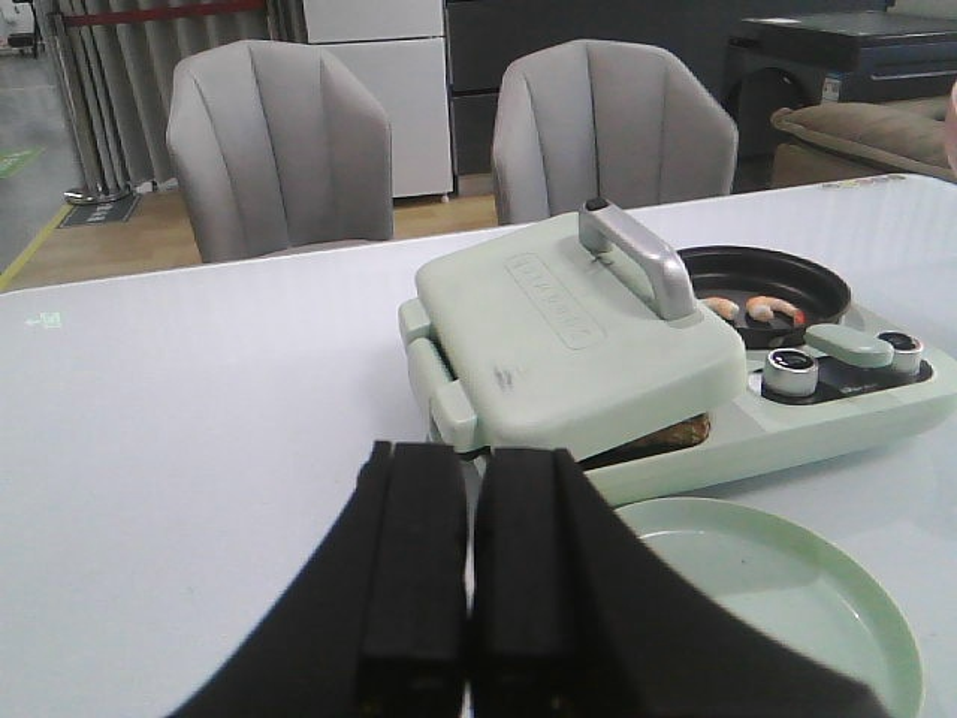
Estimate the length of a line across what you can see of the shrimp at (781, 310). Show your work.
Real size ~ 4.5 cm
Endpoints: (746, 307), (804, 313)
Size in the image = sqrt((804 - 746)**2 + (313 - 307)**2) = 58 px
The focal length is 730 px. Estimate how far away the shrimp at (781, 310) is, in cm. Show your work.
Depth = focal length * real size / size in the image = 730 * 4.5 / 58 = 56.6 cm
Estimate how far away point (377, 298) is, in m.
0.802
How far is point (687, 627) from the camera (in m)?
0.070
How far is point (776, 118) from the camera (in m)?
1.899
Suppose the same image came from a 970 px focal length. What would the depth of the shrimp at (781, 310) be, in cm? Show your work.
Depth = focal length * real size / size in the image = 970 * 4.5 / 58 = 75.3 cm
